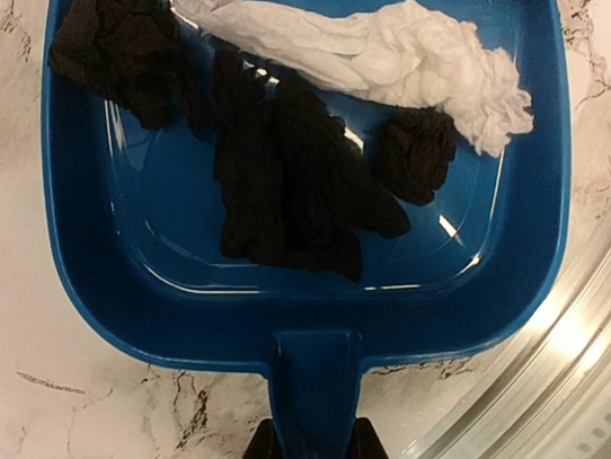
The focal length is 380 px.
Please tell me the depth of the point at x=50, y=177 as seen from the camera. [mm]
68 millimetres
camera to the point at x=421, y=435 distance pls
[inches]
4.7 inches
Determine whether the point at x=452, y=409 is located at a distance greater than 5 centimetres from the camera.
Yes
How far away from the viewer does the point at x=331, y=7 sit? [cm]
7.9 centimetres
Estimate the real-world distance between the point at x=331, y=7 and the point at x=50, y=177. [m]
0.074 metres
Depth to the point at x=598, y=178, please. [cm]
9.9 centimetres
